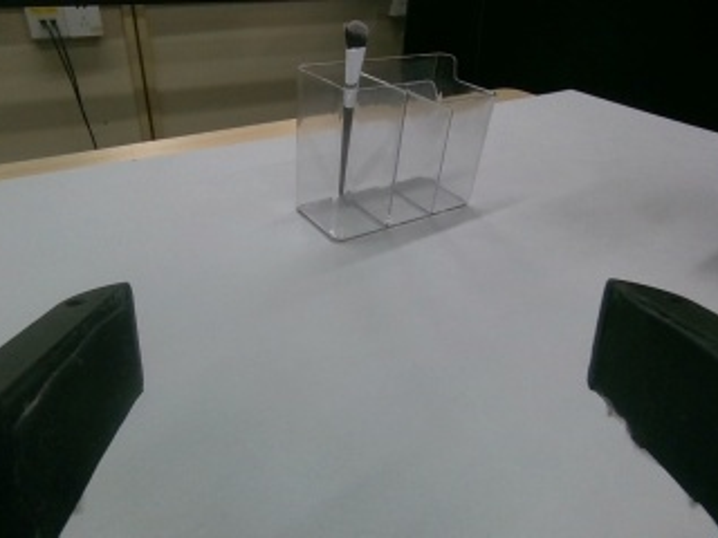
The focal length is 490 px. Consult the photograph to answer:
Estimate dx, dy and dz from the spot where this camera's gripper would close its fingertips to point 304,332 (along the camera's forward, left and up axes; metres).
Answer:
(0.136, 0.028, -0.025)

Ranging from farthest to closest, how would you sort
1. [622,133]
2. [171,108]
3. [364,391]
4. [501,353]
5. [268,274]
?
1. [171,108]
2. [622,133]
3. [268,274]
4. [501,353]
5. [364,391]

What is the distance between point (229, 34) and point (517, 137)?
1.229 metres

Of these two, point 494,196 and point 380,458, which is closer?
point 380,458

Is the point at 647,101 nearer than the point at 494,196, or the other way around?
the point at 494,196

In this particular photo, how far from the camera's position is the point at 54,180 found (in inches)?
14.25

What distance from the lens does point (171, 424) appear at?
0.644 ft

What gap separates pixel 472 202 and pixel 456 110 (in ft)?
0.297

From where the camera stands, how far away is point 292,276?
28.9 cm

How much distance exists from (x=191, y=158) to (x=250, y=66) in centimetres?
128.2

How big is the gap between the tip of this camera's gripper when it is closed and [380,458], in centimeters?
10.6

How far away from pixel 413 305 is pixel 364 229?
76mm

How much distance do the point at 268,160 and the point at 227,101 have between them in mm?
1269

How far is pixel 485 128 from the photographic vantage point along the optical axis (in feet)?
1.149

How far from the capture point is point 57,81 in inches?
47.43

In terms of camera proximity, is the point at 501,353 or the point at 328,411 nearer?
the point at 328,411

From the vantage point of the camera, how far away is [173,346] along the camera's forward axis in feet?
0.763

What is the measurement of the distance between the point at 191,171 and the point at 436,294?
23.3 cm

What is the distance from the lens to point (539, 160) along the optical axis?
0.481 meters

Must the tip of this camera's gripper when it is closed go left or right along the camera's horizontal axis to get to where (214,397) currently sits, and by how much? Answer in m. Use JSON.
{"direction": "left", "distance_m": 0.064}

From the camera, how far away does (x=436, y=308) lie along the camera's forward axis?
278 mm

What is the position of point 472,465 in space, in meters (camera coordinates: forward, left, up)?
(0.198, -0.045, -0.078)

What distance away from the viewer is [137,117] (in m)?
1.391

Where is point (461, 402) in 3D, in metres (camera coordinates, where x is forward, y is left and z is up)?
(0.223, -0.045, -0.060)

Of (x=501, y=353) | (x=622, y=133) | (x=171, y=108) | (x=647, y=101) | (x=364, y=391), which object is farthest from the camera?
(x=171, y=108)

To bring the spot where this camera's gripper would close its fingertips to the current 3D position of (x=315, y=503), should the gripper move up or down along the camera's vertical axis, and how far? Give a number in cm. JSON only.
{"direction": "down", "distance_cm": 7.8}

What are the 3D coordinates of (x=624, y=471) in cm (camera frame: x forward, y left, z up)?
(20.4, -10.6, -8.1)
